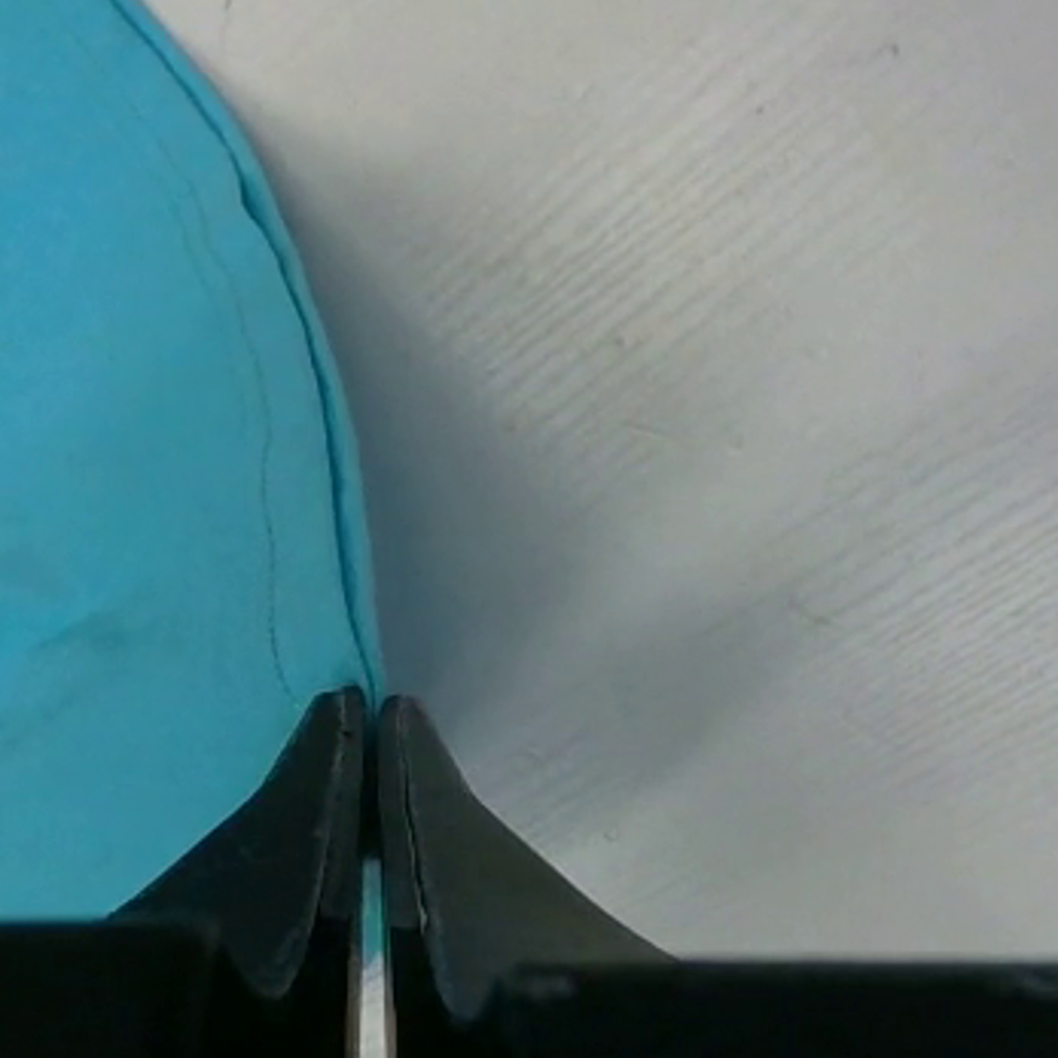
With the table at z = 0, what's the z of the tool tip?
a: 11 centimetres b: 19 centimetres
a
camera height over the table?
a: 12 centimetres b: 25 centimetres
b
